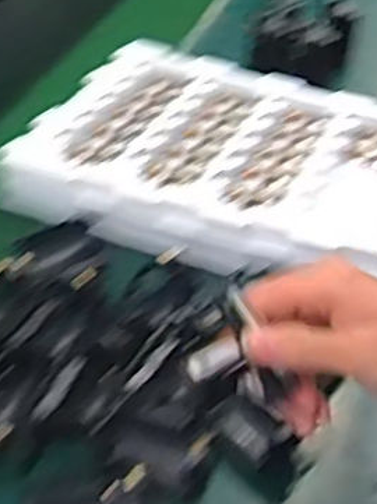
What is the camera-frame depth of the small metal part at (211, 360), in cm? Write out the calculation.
Opposite edges: (186, 372), (240, 348)
True span parallel to the image plane ≈ 3.2 cm
Apparent span = √((240 - 186)² + (372 - 348)²) = 59 px
Focal length ≈ 790 px
Distance = focal length × true span / apparent span = 790 × 3.2 / 59 = 42.8 cm
